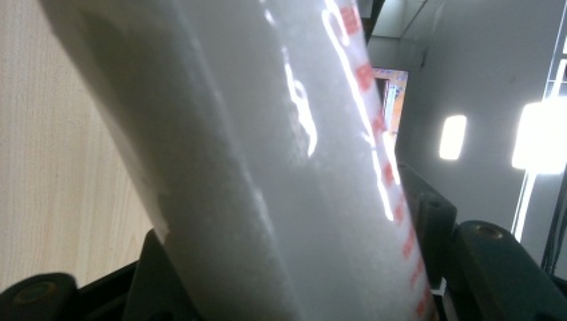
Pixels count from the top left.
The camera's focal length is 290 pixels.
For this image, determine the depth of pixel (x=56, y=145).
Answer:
19.2 centimeters.
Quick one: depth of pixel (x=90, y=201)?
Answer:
23.1 centimeters.
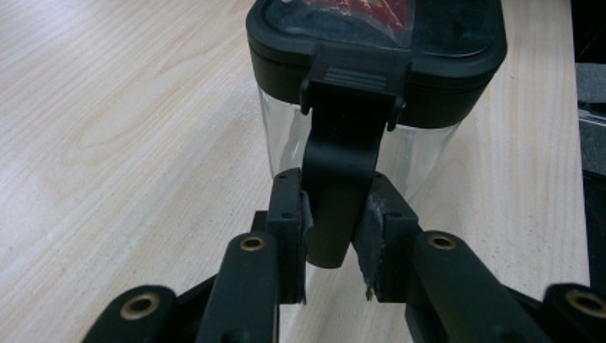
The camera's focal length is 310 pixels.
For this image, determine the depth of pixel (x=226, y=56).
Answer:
22.3 centimeters.
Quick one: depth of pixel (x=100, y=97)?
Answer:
19.9 centimeters.
